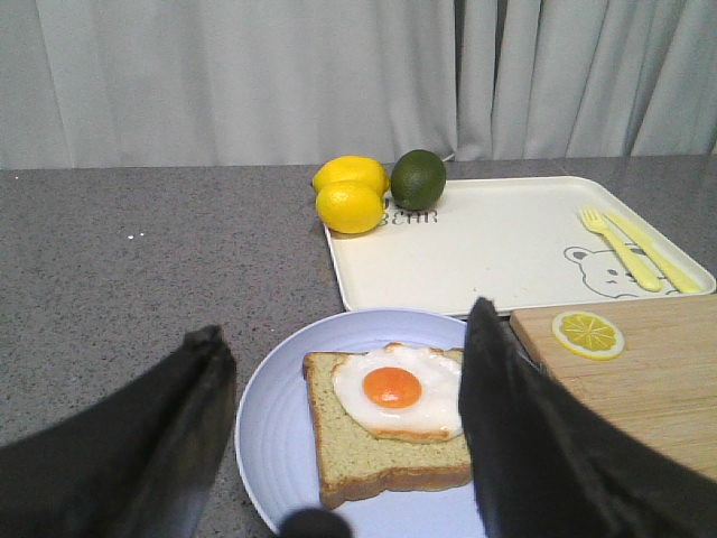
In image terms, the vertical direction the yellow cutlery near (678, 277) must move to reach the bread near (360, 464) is down.
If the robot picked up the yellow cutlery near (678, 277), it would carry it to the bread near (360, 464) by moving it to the left in the frame.
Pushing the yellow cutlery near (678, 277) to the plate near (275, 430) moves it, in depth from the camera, closer
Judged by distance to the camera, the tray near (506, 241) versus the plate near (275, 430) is farther.
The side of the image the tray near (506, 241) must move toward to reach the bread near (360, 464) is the left.
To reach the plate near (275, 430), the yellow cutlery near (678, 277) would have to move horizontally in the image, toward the left.
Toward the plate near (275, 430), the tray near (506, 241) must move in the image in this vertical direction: down.
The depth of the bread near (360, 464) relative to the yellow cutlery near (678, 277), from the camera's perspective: closer.
